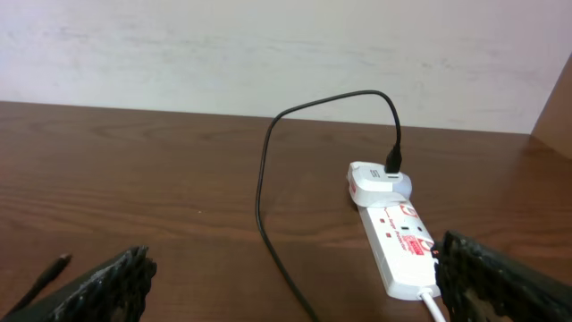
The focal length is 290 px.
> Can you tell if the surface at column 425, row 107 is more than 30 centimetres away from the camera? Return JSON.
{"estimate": true}
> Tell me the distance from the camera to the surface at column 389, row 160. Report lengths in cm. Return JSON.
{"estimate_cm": 34.1}
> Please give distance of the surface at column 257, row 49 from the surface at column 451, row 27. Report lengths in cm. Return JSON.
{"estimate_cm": 36.0}
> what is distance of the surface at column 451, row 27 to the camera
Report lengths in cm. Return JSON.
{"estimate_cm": 52.8}
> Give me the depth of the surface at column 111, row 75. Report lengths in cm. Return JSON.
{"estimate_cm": 56.8}
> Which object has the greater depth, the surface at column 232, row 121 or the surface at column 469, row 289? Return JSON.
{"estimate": "surface at column 232, row 121"}
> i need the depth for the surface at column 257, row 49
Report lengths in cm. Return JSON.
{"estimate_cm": 54.4}
